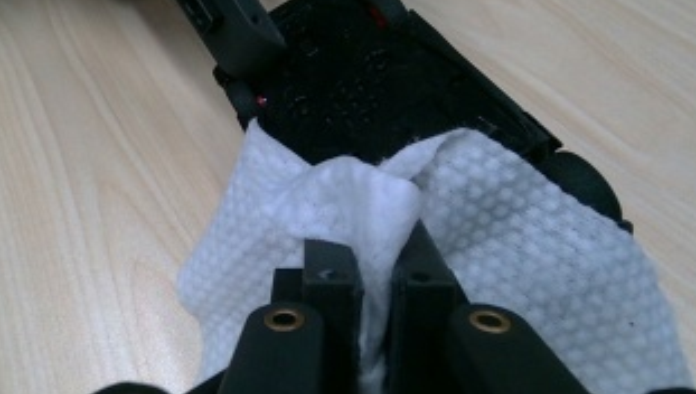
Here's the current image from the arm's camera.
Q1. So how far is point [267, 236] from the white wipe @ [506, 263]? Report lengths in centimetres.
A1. About 4.8 centimetres.

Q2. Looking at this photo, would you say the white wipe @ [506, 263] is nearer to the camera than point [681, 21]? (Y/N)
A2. Y.

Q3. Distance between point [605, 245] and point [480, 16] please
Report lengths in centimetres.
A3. About 14.7 centimetres.

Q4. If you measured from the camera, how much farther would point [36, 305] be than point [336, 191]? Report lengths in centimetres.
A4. About 5.2 centimetres.

